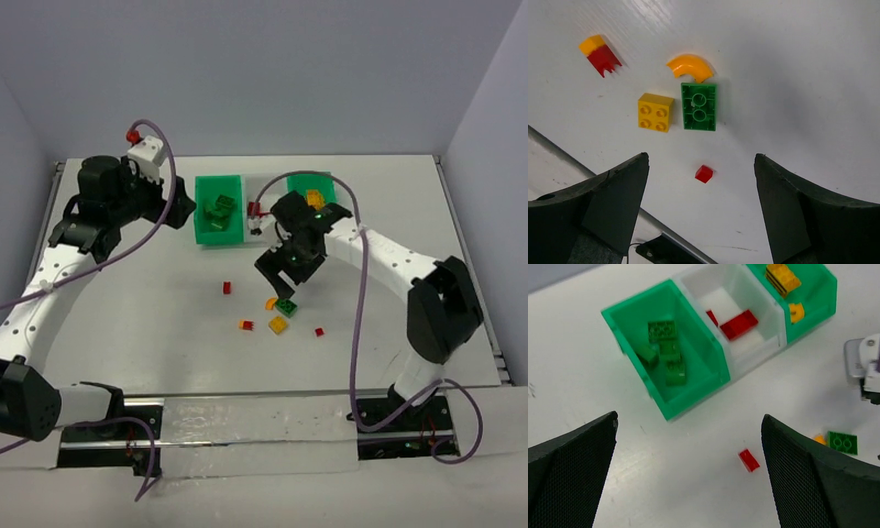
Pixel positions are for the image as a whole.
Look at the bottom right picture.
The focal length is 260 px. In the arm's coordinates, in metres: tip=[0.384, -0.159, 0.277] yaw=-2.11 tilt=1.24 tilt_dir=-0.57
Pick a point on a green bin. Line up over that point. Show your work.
Green bin: pixel (818, 267)
Going straight down, the gripper lands at: (682, 457)
Error right in the image ≈ 0.220 m
Error up in the image ≈ 0.311 m
Image right, in the arm's axes = (cos(yaw), sin(yaw)) = (cos(-2.11), sin(-2.11)) = (-0.513, -0.858)
Image up, in the arm's axes = (-sin(yaw), cos(yaw)) = (0.858, -0.513)
Move = error right × image right + error up × image up = 0.220 × (-0.513, -0.858) + 0.311 × (0.858, -0.513) = (0.154, -0.348) m
Target = tip + move = (0.384, -0.159) + (0.154, -0.348) = (0.538, -0.507) m
Length of the move = √(0.154² + (-0.348)²) = 0.381 m
Lined up before moving (within 0.02 m)? 0.381 ≥ 0.02, so no
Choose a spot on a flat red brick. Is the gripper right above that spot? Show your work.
Flat red brick: pixel (748, 460)
Going straight down, the gripper lands at: (682, 457)
Error right in the image ≈ 0.101 m
Error up in the image ≈ -0.003 m
Image right, in the arm's axes = (cos(yaw), sin(yaw)) = (cos(-2.11), sin(-2.11)) = (-0.513, -0.858)
Image up, in the arm's axes = (-sin(yaw), cos(yaw)) = (0.858, -0.513)
Move = error right × image right + error up × image up = 0.101 × (-0.513, -0.858) + (-0.003) × (0.858, -0.513) = (-0.054, -0.085) m
Target = tip + move = (0.384, -0.159) + (-0.054, -0.085) = (0.330, -0.244) m
Length of the move = √((-0.054)² + (-0.085)²) = 0.101 m
Lined up (within 0.02 m)? 0.101 ≥ 0.02, so no
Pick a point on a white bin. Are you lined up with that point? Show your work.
White bin: pixel (700, 276)
Going straight down, the gripper lands at: (682, 457)
Error right in the image ≈ 0.019 m
Error up in the image ≈ 0.285 m
Image right, in the arm's axes = (cos(yaw), sin(yaw)) = (cos(-2.11), sin(-2.11)) = (-0.513, -0.858)
Image up, in the arm's axes = (-sin(yaw), cos(yaw)) = (0.858, -0.513)
Move = error right × image right + error up × image up = 0.019 × (-0.513, -0.858) + 0.285 × (0.858, -0.513) = (0.235, -0.163) m
Target = tip + move = (0.384, -0.159) + (0.235, -0.163) = (0.619, -0.322) m
Length of the move = √(0.235² + (-0.163)²) = 0.286 m
Lined up (within 0.02 m)? 0.286 ≥ 0.02, so no
